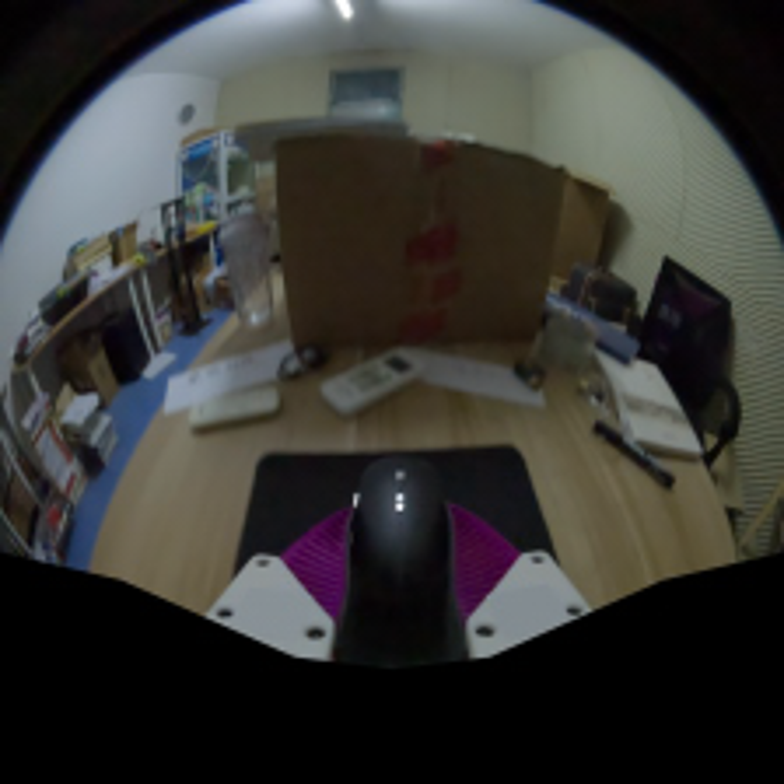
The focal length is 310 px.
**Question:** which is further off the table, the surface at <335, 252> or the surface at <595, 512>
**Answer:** The surface at <335, 252>.

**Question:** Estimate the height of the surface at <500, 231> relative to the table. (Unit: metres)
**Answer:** ~0.186 m.

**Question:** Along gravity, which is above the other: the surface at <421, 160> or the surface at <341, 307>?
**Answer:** The surface at <421, 160>.

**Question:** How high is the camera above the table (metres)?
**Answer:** ~0.232 m.

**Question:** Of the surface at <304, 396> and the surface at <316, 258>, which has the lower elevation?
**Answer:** The surface at <304, 396>.

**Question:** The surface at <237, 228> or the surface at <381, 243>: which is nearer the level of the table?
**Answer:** The surface at <381, 243>.

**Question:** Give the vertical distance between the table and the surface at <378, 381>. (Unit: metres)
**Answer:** ~0.018 m.

